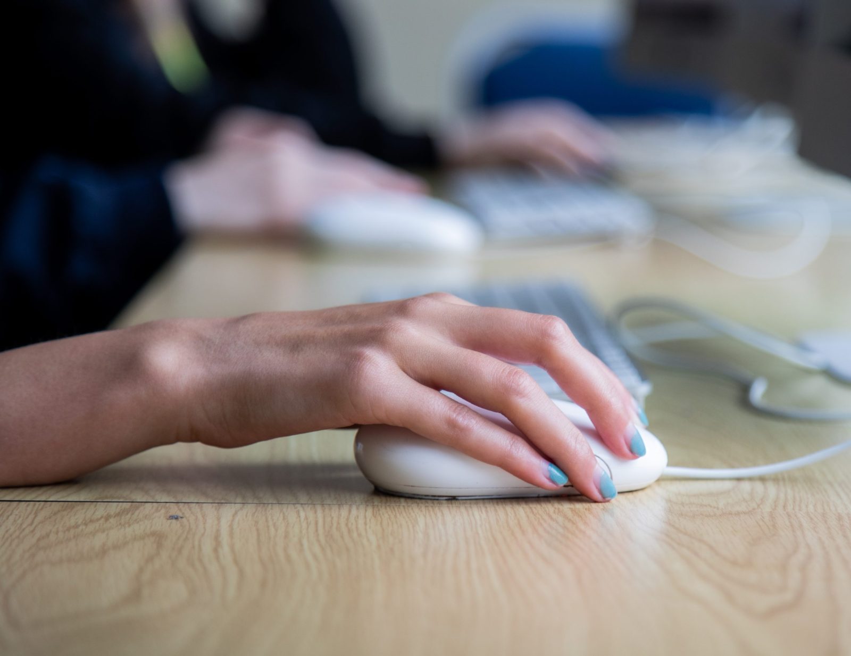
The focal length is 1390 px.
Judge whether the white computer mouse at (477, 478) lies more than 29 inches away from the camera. no
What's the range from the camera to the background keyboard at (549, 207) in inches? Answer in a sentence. Its depth is about 33.9 inches.
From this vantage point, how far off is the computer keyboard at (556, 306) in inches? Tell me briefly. Around 25.0 inches.
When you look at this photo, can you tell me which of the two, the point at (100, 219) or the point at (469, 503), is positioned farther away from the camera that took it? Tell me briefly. Farther: the point at (100, 219)
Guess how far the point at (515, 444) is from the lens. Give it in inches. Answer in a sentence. That's 19.2 inches.
